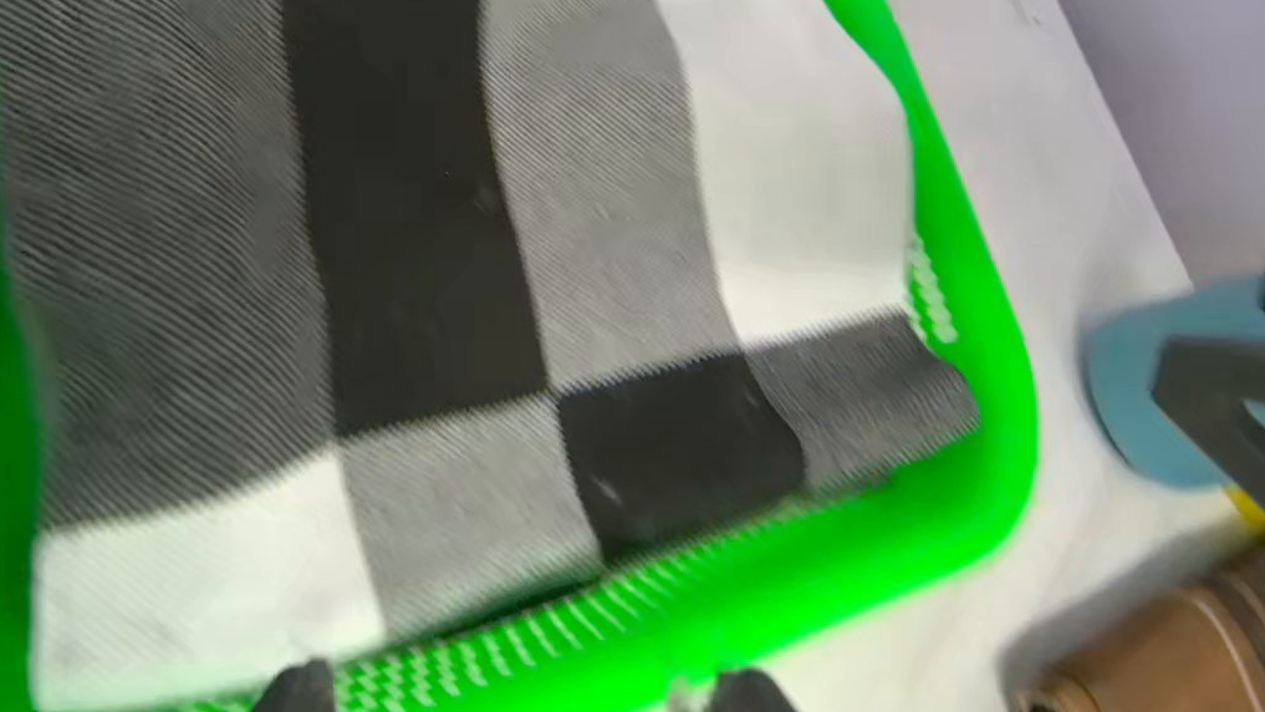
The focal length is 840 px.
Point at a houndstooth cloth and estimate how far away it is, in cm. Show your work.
Position in the image: (458, 176)
Opposite edges: (16, 296), (910, 206)
Apparent size = sqrt((910 - 16)**2 + (296 - 206)**2) = 899 px
Physical size ~ 29.9 cm
Distance = focal length * physical size / apparent size = 840 * 29.9 / 899 = 27.9 cm
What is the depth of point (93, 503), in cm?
19.8
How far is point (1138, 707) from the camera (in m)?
0.372
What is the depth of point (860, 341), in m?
0.316
